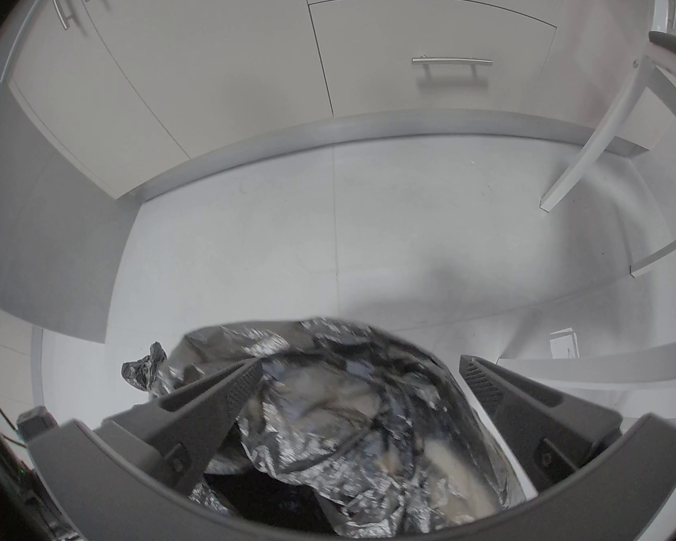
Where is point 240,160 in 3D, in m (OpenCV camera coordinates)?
(-0.274, -0.298, 0.503)

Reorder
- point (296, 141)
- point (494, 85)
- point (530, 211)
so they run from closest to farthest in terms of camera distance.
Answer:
point (494, 85) < point (530, 211) < point (296, 141)

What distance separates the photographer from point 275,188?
464mm

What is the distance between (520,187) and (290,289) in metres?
0.542

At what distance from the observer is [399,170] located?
41.6cm

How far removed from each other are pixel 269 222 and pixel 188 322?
27.5 centimetres

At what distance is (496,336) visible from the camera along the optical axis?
274mm

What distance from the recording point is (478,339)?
280mm

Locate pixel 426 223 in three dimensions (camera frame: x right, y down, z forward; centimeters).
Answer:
(16.5, -8.7, 36.3)

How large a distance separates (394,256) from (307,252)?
16.1 cm

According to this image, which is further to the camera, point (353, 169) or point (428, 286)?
point (353, 169)

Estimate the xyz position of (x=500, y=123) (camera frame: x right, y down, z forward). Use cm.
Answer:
(39.8, -35.9, 34.8)

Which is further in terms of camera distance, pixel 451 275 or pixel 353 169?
pixel 353 169

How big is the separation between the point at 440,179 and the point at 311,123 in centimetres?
30.1

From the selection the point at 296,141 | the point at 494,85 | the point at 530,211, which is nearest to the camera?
the point at 494,85

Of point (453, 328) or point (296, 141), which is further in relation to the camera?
point (296, 141)

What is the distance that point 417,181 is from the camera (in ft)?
1.302

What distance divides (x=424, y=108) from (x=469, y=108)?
10.1cm

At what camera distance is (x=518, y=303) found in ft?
0.920

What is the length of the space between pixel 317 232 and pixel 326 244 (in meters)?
0.033

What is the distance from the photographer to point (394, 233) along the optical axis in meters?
0.369

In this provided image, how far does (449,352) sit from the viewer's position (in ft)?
0.935

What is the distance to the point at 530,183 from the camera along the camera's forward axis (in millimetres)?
343
